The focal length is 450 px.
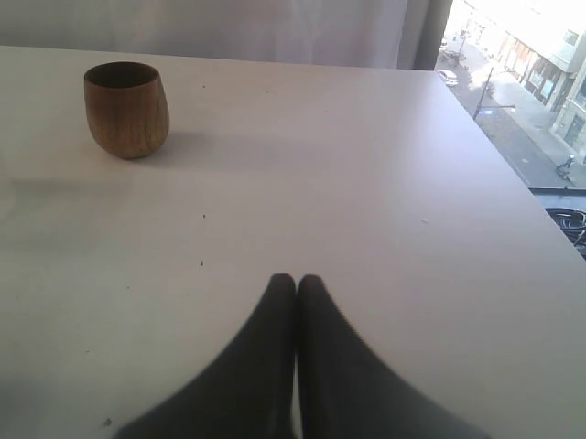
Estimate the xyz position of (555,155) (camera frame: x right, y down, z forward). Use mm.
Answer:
(1222, -205, 2114)

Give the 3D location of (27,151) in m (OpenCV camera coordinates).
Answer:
(-0.268, -0.049, 0.461)

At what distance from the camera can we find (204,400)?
2.51 inches

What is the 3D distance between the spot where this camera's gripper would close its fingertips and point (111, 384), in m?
0.20

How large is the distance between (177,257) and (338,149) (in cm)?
23.5

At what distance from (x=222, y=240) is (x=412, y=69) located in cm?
58.4

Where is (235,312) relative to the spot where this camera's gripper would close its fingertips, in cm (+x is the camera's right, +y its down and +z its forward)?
(-4.1, 4.5, 19.4)

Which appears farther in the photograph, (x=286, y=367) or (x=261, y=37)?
(x=261, y=37)

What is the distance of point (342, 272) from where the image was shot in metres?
0.35

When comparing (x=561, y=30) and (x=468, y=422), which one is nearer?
(x=468, y=422)

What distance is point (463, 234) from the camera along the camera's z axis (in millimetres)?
401

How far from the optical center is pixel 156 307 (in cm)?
31.3

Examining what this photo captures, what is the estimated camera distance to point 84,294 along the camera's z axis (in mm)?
319

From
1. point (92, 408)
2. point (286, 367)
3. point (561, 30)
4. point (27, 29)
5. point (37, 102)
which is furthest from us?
point (561, 30)

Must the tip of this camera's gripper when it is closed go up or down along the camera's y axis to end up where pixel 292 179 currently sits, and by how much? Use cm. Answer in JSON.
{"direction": "up", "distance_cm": 5.3}

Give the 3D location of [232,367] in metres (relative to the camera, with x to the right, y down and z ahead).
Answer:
(-0.010, 0.028, 0.074)

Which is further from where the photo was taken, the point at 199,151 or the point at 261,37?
the point at 261,37

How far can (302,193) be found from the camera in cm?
43.5

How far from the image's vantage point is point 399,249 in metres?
0.38

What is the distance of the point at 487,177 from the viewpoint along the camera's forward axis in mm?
481

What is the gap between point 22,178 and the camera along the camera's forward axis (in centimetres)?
42.3

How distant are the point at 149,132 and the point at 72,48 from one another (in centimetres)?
39.3

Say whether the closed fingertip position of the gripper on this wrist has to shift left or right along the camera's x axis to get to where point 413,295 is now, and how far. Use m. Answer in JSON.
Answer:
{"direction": "right", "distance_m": 0.089}

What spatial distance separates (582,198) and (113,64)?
2.03 m

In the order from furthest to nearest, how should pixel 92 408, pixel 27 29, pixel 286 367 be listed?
pixel 27 29, pixel 92 408, pixel 286 367

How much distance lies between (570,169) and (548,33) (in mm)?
638

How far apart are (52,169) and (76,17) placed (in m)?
0.37
